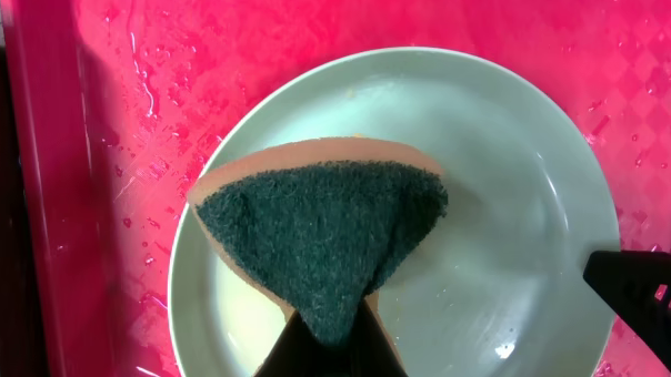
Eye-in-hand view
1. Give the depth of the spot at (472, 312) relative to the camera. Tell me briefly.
The spot at (472, 312) is at a depth of 16.7 centimetres.
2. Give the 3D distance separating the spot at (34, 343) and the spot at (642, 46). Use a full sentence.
In the real scene, the spot at (34, 343) and the spot at (642, 46) are separated by 28.2 centimetres, point to point.
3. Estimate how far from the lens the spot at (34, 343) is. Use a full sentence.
From the look of it, the spot at (34, 343) is 11.8 centimetres from the camera.
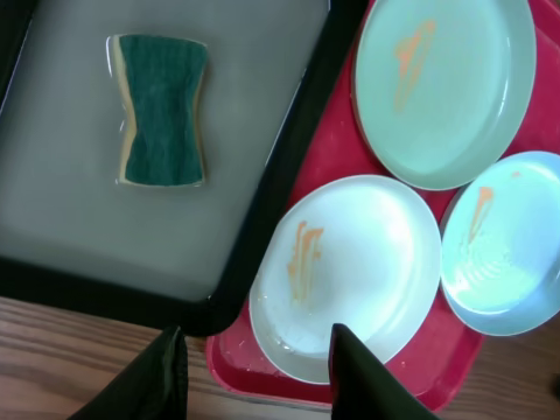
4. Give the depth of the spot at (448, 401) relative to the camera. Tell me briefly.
The spot at (448, 401) is at a depth of 41.4 centimetres.
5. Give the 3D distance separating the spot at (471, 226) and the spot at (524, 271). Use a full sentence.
In the real scene, the spot at (471, 226) and the spot at (524, 271) are separated by 10.4 centimetres, point to point.
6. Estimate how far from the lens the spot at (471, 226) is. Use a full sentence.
From the look of it, the spot at (471, 226) is 37.9 centimetres from the camera.
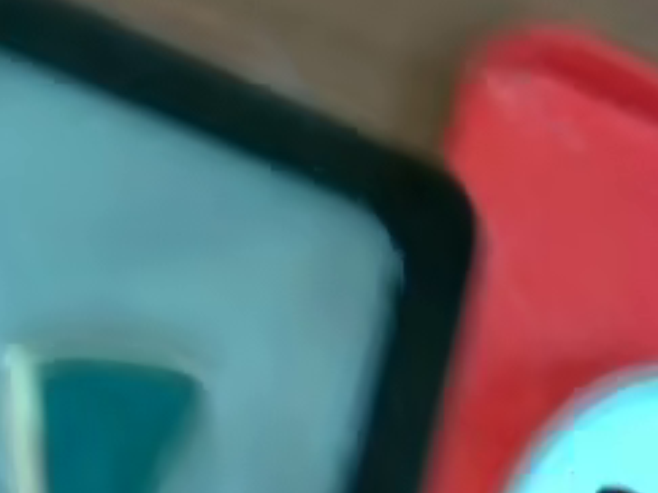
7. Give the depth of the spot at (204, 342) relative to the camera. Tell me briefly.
The spot at (204, 342) is at a depth of 28.4 centimetres.
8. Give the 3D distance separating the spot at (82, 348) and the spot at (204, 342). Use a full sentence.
In the real scene, the spot at (82, 348) and the spot at (204, 342) are separated by 4.0 centimetres, point to point.
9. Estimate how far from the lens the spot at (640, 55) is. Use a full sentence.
From the look of it, the spot at (640, 55) is 39.8 centimetres from the camera.
